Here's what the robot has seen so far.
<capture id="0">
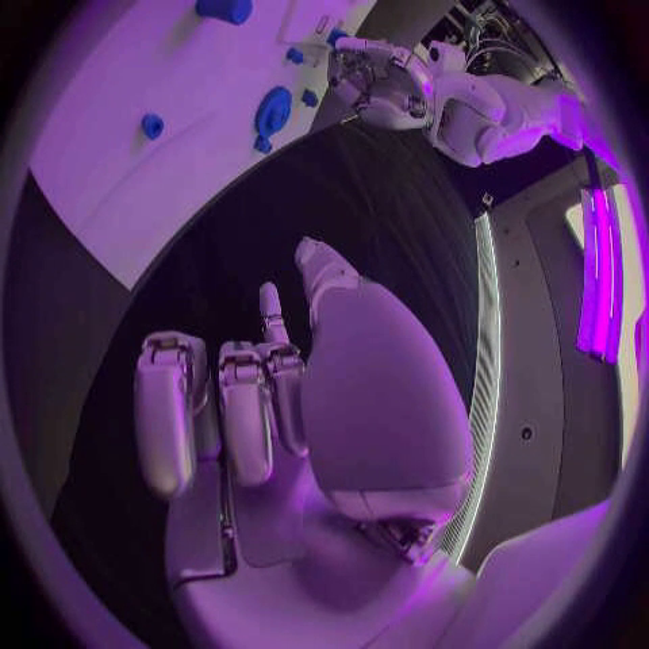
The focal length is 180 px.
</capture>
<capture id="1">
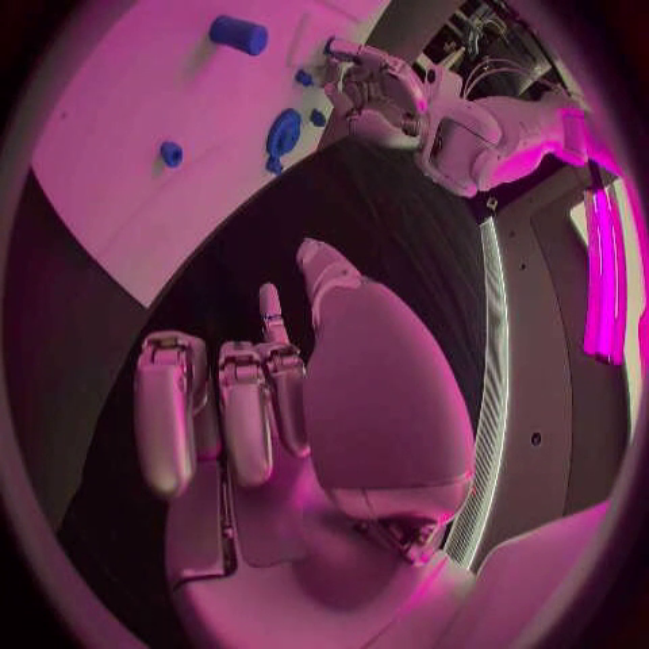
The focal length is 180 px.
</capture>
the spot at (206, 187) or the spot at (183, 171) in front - the spot at (183, 171)
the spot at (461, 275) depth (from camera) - 46.4 inches
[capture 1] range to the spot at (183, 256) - 7.5 inches
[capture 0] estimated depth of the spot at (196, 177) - 6.2 inches
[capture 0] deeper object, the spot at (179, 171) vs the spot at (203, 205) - the spot at (203, 205)
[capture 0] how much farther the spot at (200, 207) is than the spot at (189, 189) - 1.6 inches
